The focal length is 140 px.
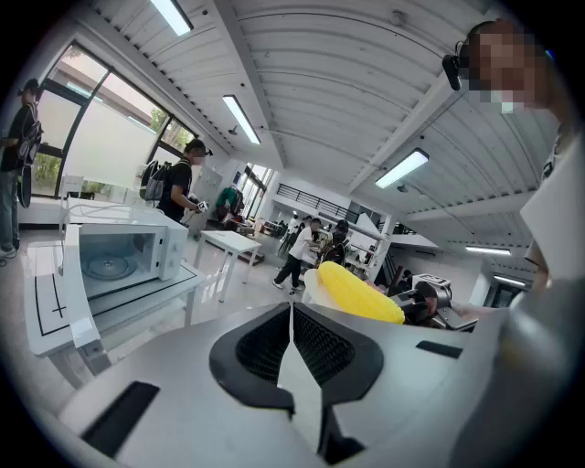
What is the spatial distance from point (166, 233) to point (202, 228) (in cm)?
385.1

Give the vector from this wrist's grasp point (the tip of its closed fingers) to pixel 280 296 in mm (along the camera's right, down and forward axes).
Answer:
(-223, 1046, 2307)

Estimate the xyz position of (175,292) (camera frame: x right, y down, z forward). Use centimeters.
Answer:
(-50.7, 24.7, 47.9)

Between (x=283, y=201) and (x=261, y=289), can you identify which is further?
(x=283, y=201)

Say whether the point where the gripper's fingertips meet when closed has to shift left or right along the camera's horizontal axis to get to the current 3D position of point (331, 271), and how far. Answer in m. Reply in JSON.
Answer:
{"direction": "right", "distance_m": 0.058}

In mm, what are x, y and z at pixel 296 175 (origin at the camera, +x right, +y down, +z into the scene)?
(130, -1708, 3717)

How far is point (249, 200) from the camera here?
16.285 feet

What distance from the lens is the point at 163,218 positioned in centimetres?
47.8

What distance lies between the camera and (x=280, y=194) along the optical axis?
4.646 meters

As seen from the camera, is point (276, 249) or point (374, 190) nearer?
point (374, 190)

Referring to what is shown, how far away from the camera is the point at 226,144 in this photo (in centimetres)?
344.1

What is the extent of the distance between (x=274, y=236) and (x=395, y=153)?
422.4 centimetres

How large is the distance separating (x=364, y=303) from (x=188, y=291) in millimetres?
756

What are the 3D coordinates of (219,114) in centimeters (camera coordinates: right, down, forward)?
(-154.0, -261.1, 220.1)

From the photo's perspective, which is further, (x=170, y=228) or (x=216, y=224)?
(x=216, y=224)

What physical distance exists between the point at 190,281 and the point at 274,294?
78.76 inches

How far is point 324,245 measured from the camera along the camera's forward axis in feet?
6.655

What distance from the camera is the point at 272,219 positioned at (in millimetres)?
4990

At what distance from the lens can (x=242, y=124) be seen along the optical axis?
1893mm

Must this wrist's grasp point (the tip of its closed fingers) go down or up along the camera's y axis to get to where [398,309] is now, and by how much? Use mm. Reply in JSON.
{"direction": "down", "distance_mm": 40}

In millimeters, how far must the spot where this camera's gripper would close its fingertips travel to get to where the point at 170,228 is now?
589

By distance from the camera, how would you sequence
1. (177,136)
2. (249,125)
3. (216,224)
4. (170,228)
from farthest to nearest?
(216,224)
(177,136)
(249,125)
(170,228)

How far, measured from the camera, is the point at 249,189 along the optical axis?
4.909 m

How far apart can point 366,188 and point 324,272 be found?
3831 millimetres

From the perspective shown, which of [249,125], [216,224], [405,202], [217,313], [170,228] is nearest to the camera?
[170,228]

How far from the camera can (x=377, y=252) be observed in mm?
3480

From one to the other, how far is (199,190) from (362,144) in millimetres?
3651
